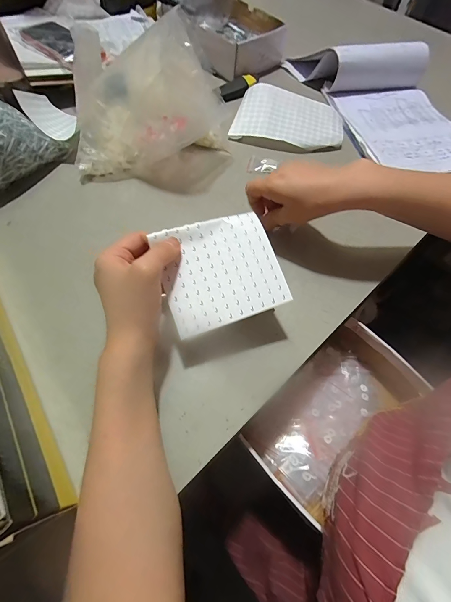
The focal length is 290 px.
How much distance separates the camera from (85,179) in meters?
0.446

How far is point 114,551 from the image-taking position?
0.199 m

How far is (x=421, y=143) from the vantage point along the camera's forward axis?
0.531 metres

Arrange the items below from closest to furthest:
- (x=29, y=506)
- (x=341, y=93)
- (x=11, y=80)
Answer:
1. (x=29, y=506)
2. (x=11, y=80)
3. (x=341, y=93)

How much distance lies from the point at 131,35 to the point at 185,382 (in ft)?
2.349

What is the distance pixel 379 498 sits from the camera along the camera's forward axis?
8.09 inches

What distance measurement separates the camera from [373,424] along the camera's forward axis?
30.4 cm

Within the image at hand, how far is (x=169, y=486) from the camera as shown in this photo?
0.807 feet

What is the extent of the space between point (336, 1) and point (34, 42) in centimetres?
101.6

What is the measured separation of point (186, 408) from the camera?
0.977 ft

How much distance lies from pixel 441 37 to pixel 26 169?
136.4cm

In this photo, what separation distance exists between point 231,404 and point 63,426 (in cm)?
16.6

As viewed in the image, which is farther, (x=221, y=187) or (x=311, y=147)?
(x=311, y=147)

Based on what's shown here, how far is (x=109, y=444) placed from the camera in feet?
0.732

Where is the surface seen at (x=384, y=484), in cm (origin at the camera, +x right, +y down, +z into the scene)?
(12.0, 13.8, 21.6)

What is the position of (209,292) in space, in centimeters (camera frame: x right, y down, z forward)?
(-1.7, -0.9, 30.4)

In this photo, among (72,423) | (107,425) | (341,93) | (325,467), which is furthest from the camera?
(341,93)

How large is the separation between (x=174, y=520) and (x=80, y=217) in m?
0.392

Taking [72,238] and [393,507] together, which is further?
[72,238]

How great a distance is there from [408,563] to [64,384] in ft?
1.019

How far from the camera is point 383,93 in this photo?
0.604 metres

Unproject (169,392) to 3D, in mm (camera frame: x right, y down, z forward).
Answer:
(-59, 96, 305)

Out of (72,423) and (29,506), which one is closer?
(29,506)
